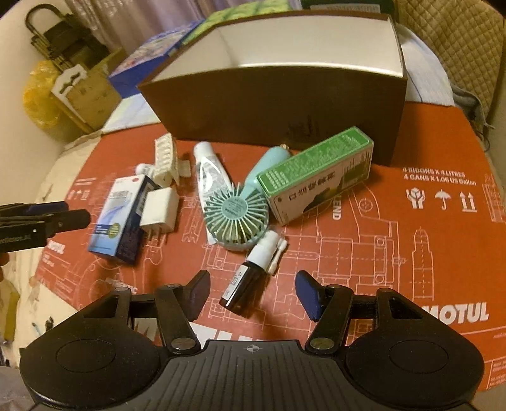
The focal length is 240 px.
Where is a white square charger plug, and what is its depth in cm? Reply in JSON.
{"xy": [159, 210], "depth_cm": 26.7}
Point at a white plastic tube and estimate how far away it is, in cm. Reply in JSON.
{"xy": [210, 170], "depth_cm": 28.3}
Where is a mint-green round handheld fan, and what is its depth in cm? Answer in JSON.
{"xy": [235, 216], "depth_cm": 21.6}
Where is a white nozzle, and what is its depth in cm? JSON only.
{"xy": [261, 253], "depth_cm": 21.2}
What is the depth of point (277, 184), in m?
0.198
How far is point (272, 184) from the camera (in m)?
0.200
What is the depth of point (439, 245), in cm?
17.8
